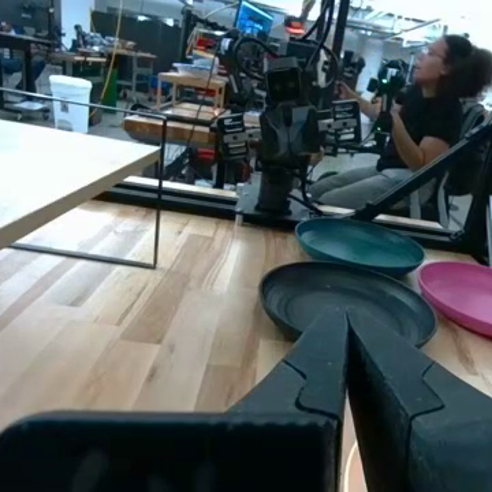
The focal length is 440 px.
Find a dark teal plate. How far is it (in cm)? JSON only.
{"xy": [356, 243], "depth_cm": 70.7}
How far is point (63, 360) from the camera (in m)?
0.36
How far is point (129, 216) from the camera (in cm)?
68.7
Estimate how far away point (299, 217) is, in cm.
75.7
